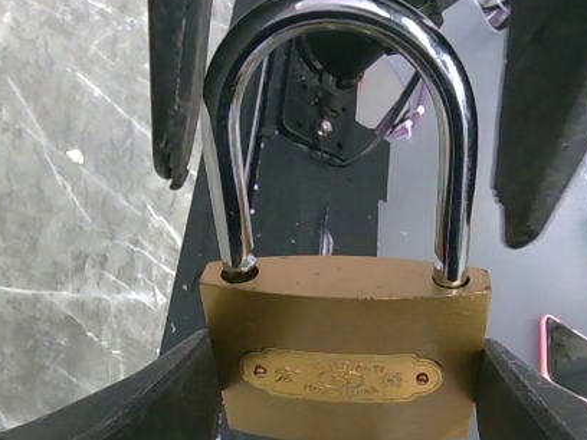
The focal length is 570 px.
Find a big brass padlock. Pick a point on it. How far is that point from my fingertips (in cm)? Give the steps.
Where the fingertips would meet: pixel (352, 349), depth ≈ 14.9 cm
Big brass padlock: pixel (340, 350), depth ≈ 13.1 cm
Ahead = object depth − fingertip depth = 13.1 − 14.9 = -1.8 cm
Right of the fingertips ≈ -0.2 cm
Down from the fingertips ≈ -0.2 cm
Straight-line distance = √(ahead² + right² + down²) = √((-1.8)² + (-0.2)² + (-0.2)²) = 1.8 cm
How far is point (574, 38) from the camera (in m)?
0.101
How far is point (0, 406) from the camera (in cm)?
27.1
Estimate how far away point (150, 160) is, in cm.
36.2
